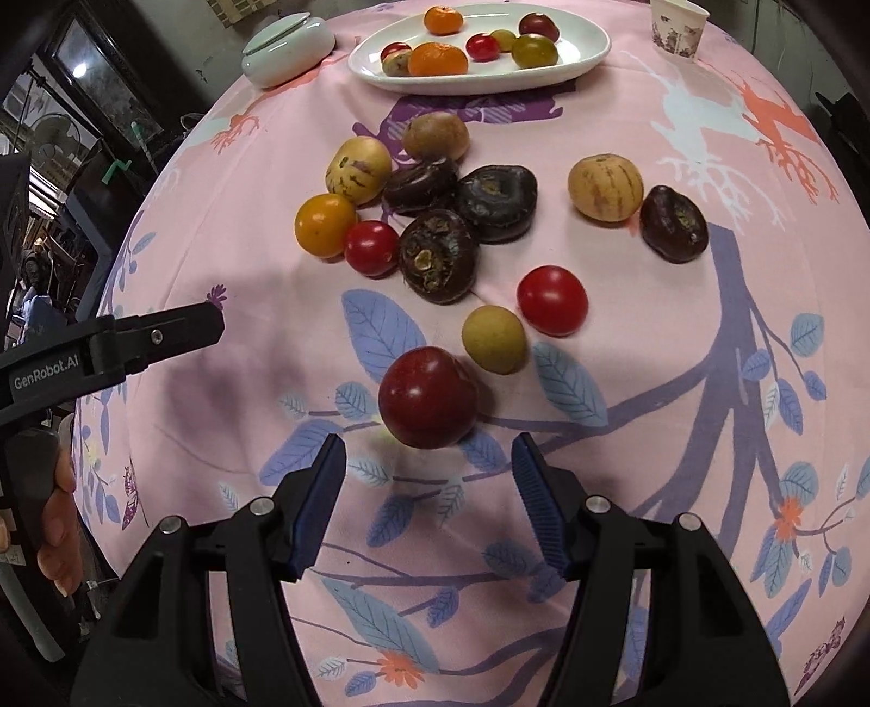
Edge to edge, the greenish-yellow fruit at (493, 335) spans 2.7 cm.
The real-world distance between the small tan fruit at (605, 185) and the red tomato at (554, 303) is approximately 6.8 cm.
